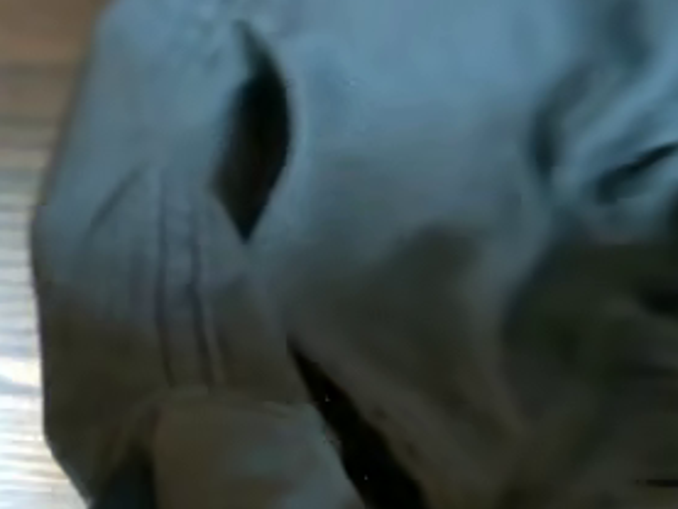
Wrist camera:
The spot at pixel (343, 187) sits 30.6 cm from the camera.
The depth of the spot at pixel (353, 282) is 31.1 cm.
The z-distance from the camera to the spot at pixel (419, 84) is 31.5 cm.
Looking at the spot at pixel (167, 81) and the spot at pixel (434, 407), the camera sits closer to the spot at pixel (167, 81).
The spot at pixel (551, 28) is at a depth of 33.7 cm.
The camera sees the spot at pixel (260, 170) at a depth of 28.6 cm.
